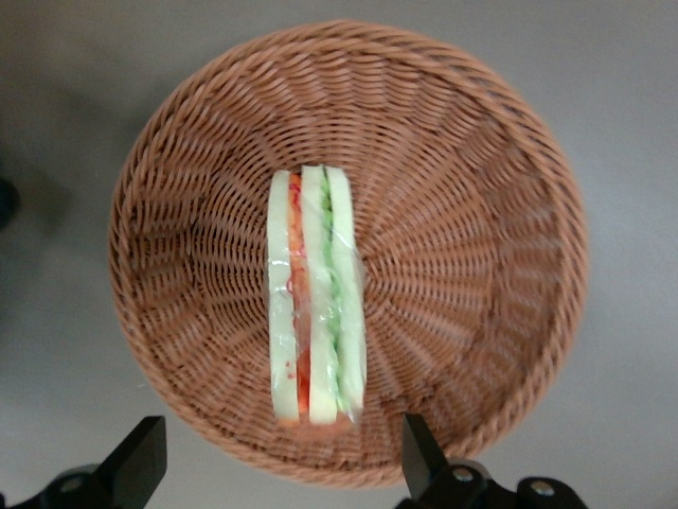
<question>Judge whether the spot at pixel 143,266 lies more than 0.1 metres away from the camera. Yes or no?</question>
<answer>yes</answer>
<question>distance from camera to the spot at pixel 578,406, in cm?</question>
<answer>31.1 centimetres</answer>
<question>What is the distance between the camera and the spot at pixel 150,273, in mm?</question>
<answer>271 millimetres</answer>
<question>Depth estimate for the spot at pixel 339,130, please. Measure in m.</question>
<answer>0.272 metres</answer>
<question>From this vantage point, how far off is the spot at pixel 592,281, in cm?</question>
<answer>28.9 centimetres</answer>
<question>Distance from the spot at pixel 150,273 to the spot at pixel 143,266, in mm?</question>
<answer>7 millimetres</answer>
